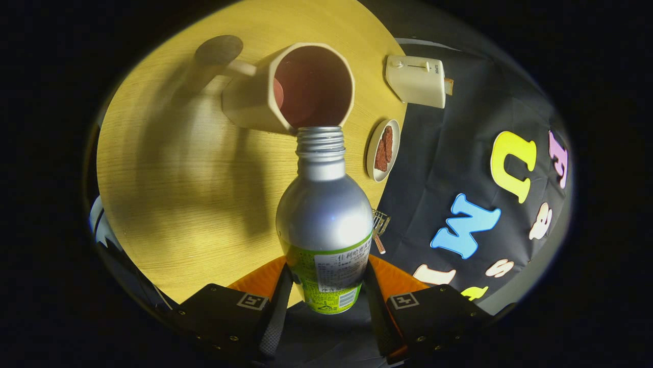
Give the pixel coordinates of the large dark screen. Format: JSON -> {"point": null}
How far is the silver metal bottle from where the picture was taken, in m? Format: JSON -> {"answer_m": 0.082}
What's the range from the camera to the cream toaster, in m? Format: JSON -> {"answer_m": 0.287}
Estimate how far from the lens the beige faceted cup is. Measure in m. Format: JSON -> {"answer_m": 0.159}
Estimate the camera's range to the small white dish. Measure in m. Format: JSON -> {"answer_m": 0.438}
